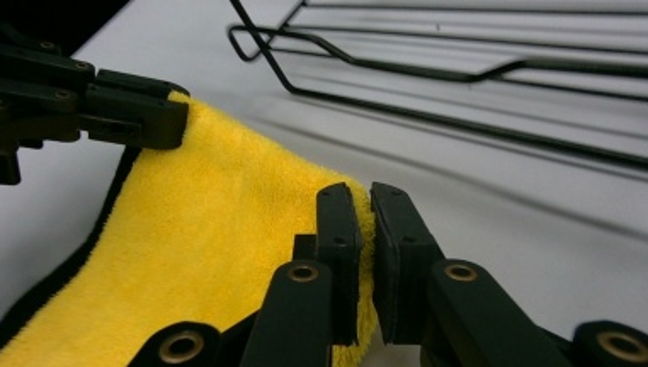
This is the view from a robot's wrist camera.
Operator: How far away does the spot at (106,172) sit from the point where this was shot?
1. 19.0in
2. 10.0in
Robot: 2
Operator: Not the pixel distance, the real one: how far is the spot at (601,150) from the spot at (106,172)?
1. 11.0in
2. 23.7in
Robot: 1
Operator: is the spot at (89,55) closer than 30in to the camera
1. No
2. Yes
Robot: 2
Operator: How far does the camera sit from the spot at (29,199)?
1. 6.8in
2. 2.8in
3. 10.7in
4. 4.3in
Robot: 3
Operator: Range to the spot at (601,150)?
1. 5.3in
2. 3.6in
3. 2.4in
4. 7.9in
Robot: 1
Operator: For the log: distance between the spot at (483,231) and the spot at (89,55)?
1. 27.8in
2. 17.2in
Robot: 2
